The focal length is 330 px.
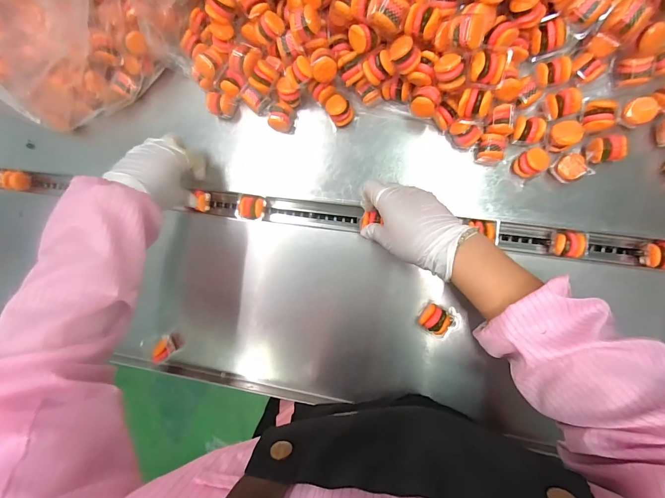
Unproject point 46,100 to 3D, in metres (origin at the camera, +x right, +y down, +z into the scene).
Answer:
(-0.385, -0.199, 0.449)

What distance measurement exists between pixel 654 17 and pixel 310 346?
0.55m

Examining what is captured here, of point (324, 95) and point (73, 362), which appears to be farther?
point (324, 95)

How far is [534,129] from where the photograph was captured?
38.4 cm

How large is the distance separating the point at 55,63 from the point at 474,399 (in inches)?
26.37

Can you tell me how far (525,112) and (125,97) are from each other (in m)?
0.54

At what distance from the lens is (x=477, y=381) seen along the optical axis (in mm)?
425

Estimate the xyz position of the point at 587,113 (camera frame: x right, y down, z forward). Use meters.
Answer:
(0.291, -0.155, 0.381)

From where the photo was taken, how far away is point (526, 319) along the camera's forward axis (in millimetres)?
268

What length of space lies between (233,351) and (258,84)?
0.36 metres

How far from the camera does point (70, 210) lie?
32.5cm

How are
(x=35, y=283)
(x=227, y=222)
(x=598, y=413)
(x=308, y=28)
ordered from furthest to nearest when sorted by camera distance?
(x=227, y=222)
(x=308, y=28)
(x=35, y=283)
(x=598, y=413)

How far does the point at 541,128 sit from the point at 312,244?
312mm

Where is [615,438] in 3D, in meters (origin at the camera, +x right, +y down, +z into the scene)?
(0.199, 0.133, 0.234)

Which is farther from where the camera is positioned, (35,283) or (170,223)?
(170,223)

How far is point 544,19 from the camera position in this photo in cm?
37.2

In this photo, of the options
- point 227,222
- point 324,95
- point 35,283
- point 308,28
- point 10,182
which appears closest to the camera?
point 35,283

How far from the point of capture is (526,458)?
237 millimetres

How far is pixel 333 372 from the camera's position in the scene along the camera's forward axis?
1.519ft

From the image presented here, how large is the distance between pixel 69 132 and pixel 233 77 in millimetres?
277

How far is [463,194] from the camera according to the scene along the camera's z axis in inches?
17.26

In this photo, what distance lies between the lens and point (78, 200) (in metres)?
0.32

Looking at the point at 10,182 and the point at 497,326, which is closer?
the point at 497,326
